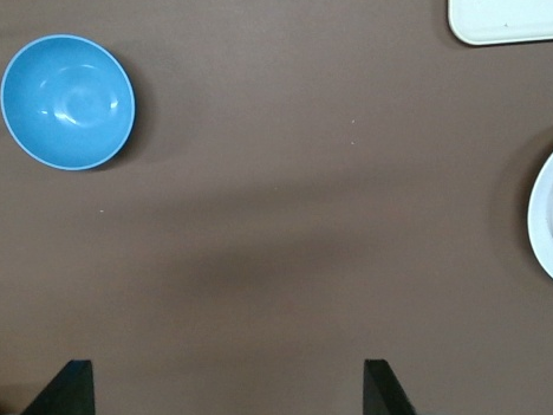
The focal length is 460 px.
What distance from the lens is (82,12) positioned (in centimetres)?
47.8

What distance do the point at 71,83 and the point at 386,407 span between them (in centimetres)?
48.0

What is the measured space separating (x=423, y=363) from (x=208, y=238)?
0.319m

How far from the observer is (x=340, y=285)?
1.856 ft

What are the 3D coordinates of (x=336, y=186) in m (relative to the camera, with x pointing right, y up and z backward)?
(0.069, 0.025, -0.537)

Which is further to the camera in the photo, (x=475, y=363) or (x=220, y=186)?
(x=475, y=363)

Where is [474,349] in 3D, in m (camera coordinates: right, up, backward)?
(0.252, -0.181, -0.596)

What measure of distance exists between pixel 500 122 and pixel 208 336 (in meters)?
0.430

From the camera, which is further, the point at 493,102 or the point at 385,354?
the point at 385,354

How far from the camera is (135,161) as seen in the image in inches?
20.39

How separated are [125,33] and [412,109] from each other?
0.330 m

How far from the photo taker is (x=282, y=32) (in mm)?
495

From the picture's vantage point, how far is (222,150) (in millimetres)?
521

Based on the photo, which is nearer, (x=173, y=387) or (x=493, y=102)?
(x=493, y=102)

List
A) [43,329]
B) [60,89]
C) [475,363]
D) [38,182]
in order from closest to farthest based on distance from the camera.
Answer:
[60,89] → [38,182] → [43,329] → [475,363]

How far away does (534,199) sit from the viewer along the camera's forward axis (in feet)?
1.738

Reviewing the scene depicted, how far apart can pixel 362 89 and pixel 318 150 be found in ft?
0.275

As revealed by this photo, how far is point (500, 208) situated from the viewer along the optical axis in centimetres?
55.5

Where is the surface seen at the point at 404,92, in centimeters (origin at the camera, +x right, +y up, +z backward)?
(14.4, 12.9, -51.8)

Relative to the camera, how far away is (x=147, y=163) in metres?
0.519

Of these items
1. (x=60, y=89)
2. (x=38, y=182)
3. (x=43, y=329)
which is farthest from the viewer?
(x=43, y=329)

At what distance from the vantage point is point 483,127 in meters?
0.532

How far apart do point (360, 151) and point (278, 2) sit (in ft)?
0.617
